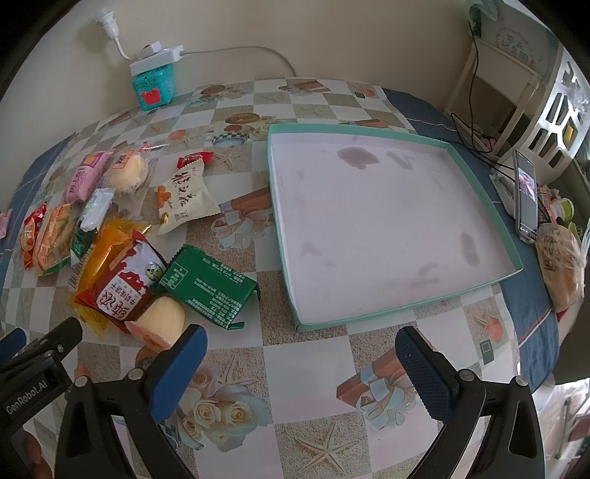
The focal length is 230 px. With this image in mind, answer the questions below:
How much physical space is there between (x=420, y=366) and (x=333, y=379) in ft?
0.30

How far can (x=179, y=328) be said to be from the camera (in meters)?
0.14

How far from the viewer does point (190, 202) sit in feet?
0.63

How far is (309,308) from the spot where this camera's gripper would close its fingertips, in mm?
46

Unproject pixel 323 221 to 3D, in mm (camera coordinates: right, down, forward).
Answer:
(23, -37, 213)

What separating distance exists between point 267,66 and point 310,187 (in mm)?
383

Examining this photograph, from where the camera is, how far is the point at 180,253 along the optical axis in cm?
16.4

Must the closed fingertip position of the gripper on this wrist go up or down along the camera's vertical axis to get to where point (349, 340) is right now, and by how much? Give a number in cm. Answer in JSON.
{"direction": "down", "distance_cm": 2.7}

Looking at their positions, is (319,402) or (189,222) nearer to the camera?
(319,402)

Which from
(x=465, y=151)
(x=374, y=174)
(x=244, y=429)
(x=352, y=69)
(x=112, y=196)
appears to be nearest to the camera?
(x=244, y=429)

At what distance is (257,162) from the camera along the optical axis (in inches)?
9.74

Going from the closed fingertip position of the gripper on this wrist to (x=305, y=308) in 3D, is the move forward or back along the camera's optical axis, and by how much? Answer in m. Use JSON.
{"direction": "forward", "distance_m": 0.046}

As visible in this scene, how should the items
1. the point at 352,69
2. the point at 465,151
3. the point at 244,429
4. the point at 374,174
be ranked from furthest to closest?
1. the point at 352,69
2. the point at 465,151
3. the point at 374,174
4. the point at 244,429

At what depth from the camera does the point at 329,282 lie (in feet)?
0.61

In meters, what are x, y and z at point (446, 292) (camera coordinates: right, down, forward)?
(0.147, 0.033, 0.190)

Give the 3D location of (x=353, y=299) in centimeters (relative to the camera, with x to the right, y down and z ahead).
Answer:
(4.5, 3.2, 18.1)

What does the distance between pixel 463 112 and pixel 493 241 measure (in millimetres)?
512

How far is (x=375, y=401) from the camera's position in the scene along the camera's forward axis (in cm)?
14.2

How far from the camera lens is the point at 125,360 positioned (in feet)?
0.45

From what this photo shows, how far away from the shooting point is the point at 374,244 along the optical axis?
0.678 feet

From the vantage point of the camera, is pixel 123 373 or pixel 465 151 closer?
pixel 123 373

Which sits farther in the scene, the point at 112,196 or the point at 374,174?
the point at 374,174

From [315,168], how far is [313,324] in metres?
0.18

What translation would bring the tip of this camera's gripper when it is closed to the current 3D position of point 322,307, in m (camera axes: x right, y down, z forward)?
(0.018, 0.001, 0.047)

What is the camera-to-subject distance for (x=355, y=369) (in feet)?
0.51

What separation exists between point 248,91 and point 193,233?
0.34 metres

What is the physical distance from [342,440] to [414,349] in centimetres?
10.7
